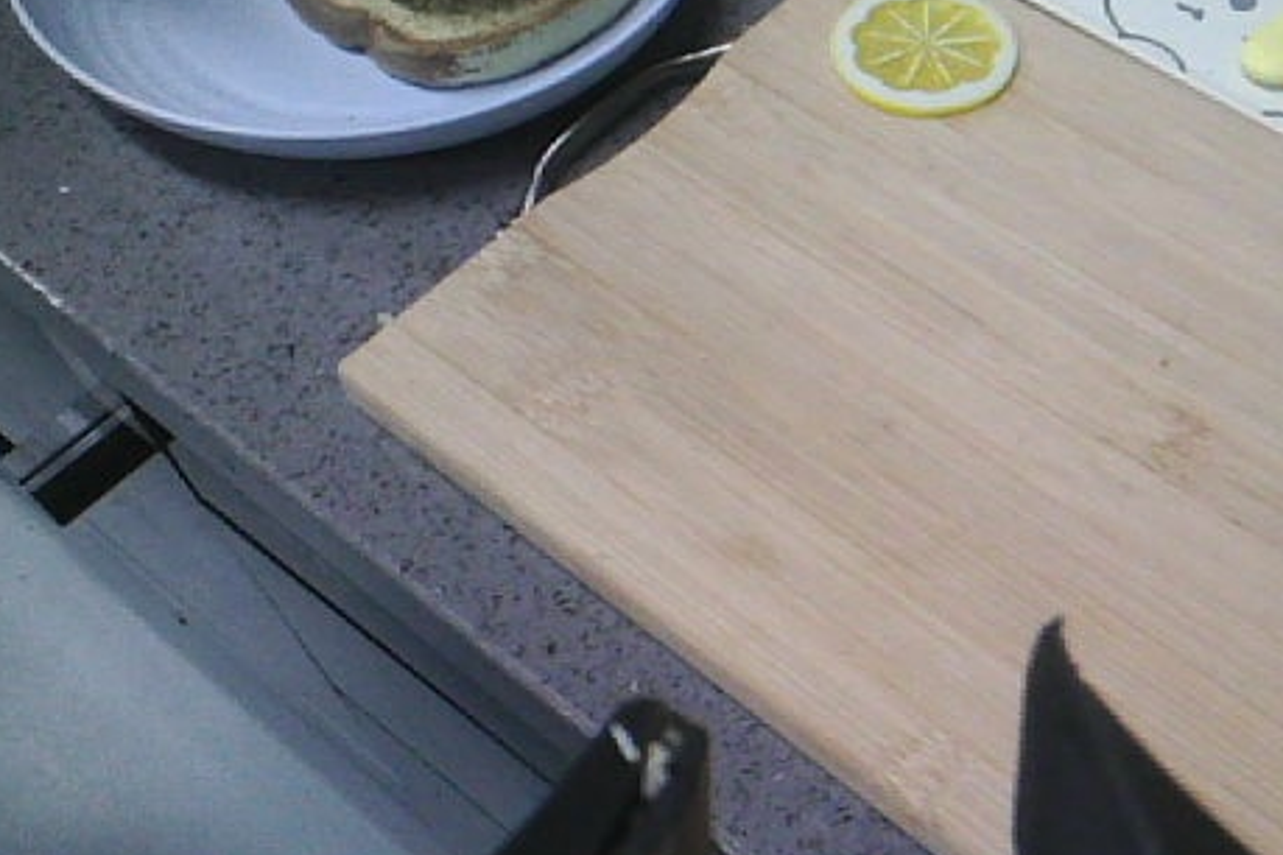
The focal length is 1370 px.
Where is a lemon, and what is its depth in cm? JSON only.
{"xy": [915, 48], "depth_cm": 43.2}
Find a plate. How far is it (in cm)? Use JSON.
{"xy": [177, 29], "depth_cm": 44.9}
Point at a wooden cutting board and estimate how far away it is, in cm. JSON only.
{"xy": [867, 392], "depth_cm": 36.3}
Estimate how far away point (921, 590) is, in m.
0.332
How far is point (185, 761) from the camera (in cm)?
100.1
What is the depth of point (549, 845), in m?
0.087
